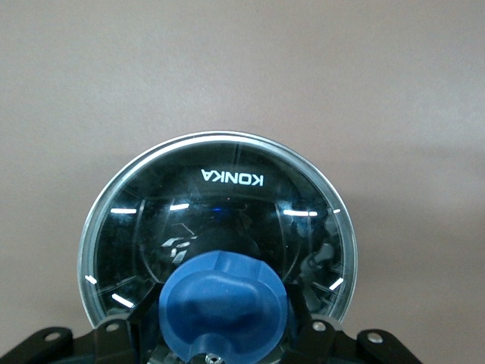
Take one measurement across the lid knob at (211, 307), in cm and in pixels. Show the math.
Real size ≈ 6.0 cm
Opposite edges: (158, 307), (287, 307)
Size in pixels = 287 − 158 = 129 px
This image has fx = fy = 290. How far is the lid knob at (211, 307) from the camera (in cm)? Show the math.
Depth = focal length × real size / size in pixels = 290 × 6.0 / 129 = 13.5 cm
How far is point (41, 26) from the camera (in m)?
0.240
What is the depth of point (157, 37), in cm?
24.8
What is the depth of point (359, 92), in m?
0.266
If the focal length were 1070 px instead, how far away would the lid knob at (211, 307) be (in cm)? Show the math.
Depth = focal length × real size / size in pixels = 1070 × 6.0 / 129 = 49.8 cm
